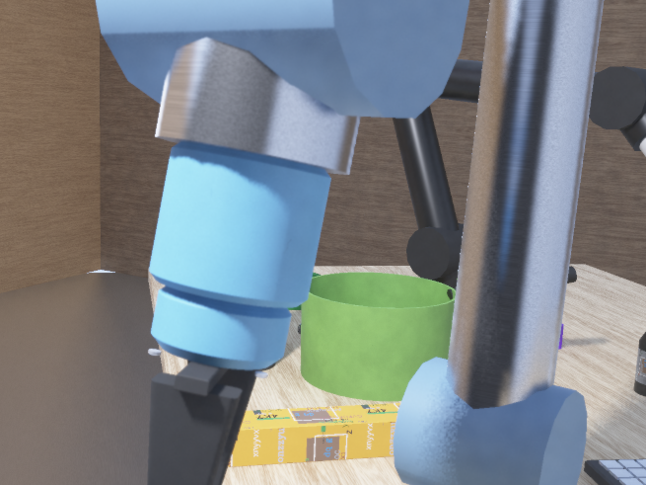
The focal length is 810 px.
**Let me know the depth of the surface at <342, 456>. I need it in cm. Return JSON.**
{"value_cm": 80.4}

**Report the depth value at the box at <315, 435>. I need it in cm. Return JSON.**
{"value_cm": 79.2}

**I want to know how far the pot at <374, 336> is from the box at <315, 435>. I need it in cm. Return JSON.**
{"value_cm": 19.1}

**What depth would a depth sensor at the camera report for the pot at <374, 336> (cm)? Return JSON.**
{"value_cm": 95.3}

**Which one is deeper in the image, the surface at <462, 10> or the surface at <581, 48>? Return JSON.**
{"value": "surface at <581, 48>"}

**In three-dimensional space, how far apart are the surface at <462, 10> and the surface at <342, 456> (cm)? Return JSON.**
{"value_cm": 56.5}

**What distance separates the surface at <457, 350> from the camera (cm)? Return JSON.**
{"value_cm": 60.2}

